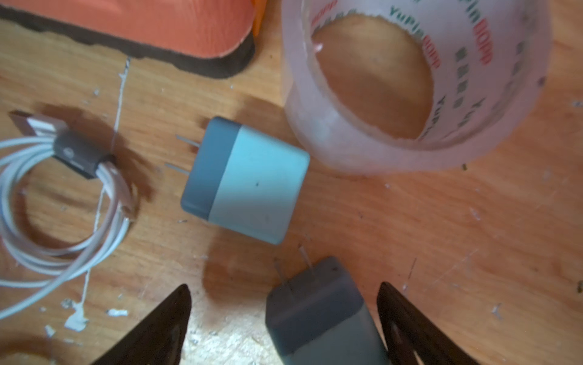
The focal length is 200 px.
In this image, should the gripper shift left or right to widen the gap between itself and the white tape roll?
Left
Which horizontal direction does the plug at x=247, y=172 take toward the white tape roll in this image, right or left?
Right
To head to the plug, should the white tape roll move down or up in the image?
Down
